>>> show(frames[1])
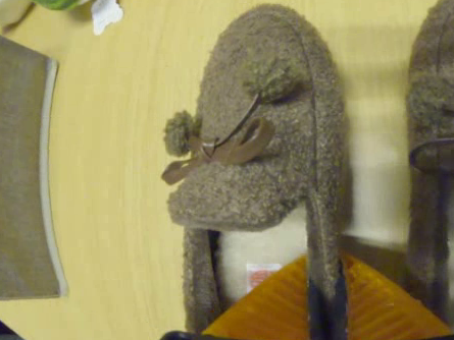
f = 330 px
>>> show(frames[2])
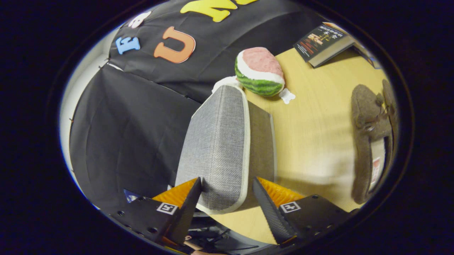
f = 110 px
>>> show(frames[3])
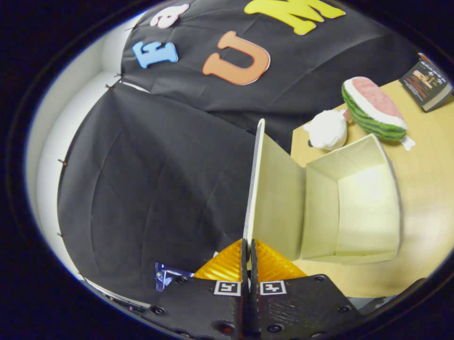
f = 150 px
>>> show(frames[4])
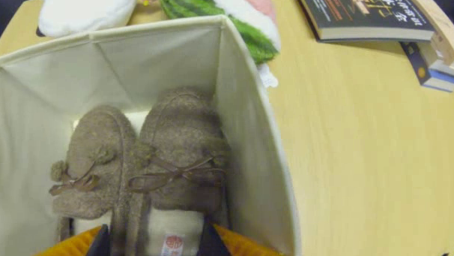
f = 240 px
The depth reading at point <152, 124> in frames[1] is 9 inches.
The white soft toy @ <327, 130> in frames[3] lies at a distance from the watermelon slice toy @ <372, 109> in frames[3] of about 8 inches.
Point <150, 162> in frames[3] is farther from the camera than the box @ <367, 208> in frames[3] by 23 inches.
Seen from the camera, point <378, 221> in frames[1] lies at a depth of 6 inches.
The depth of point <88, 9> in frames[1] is 13 inches.
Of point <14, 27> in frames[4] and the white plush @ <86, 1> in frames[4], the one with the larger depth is point <14, 27> in frames[4].
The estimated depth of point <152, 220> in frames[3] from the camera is 32 inches.
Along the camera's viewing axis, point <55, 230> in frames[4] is 6 inches out.
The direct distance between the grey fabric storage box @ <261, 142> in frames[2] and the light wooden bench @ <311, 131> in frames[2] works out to 5 inches.
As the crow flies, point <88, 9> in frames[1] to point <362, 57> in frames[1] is 13 inches.
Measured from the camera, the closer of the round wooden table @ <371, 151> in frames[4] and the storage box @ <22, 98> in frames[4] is the storage box.
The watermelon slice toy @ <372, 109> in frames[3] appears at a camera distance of 9 inches.
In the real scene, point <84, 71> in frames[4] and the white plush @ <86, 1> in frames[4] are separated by 7 inches, point to point.
